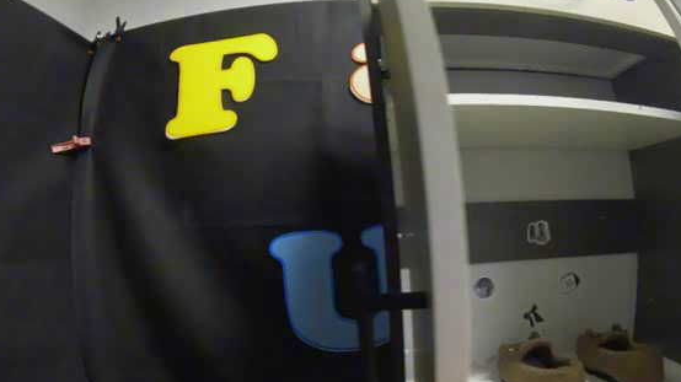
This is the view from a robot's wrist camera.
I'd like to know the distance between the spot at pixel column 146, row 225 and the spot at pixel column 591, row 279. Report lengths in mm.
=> ~1011 millimetres
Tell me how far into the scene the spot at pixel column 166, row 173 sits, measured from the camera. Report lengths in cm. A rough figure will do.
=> ~94 centimetres
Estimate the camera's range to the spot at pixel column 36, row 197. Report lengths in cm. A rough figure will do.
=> ~70 centimetres
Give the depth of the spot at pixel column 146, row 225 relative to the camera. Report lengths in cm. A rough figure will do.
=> ~87 centimetres
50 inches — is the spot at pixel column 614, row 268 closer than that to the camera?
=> Yes
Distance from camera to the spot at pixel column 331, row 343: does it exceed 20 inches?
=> Yes
